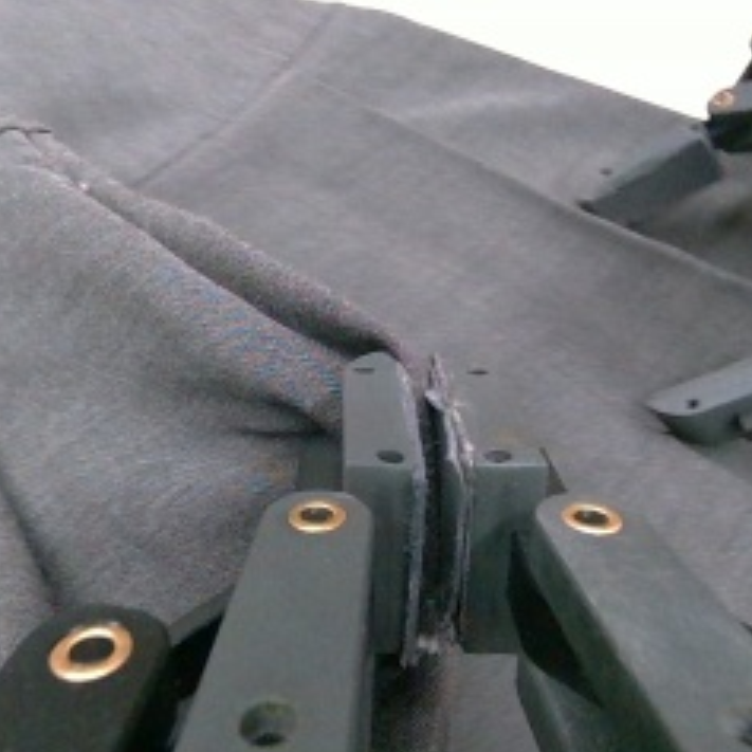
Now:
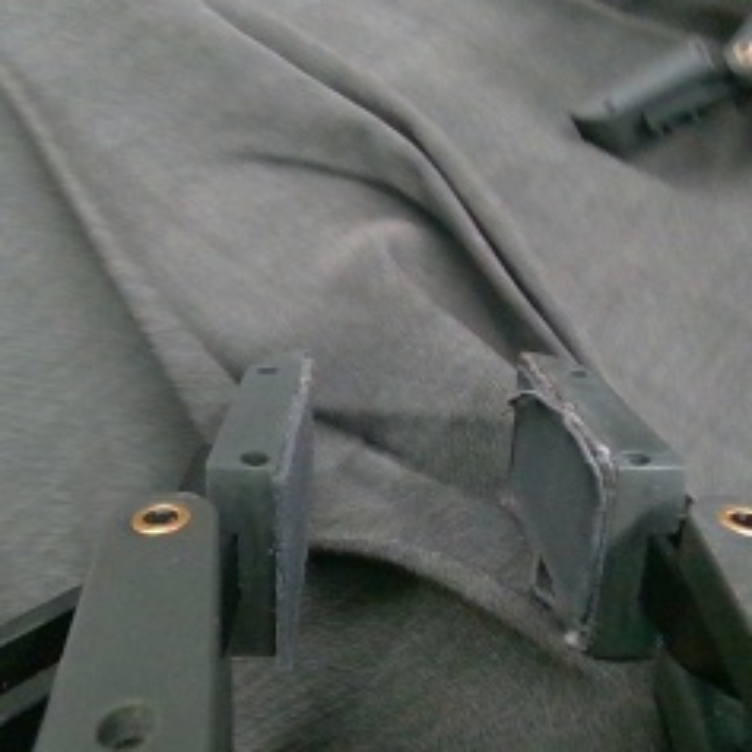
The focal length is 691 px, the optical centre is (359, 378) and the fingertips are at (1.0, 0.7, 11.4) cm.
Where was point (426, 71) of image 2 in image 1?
[473, 335]
